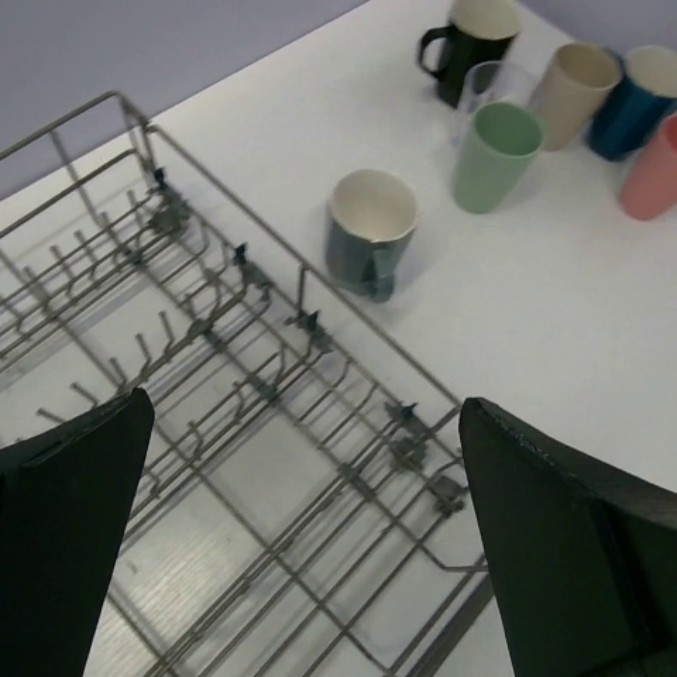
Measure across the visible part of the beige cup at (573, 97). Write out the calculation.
True size ≈ 7.0 cm
Edges: (544, 76), (593, 112)
Apparent size = √((593 - 544)² + (112 - 76)²) = 61 px
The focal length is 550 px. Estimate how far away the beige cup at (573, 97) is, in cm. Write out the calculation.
Distance = focal length × true size / apparent size = 550 × 7.0 / 61 = 63.1 cm
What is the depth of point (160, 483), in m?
0.467
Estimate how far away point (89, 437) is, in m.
0.114
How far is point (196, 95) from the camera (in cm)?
67.4
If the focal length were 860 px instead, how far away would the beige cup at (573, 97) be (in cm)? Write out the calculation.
Distance = focal length × true size / apparent size = 860 × 7.0 / 61 = 98.7 cm
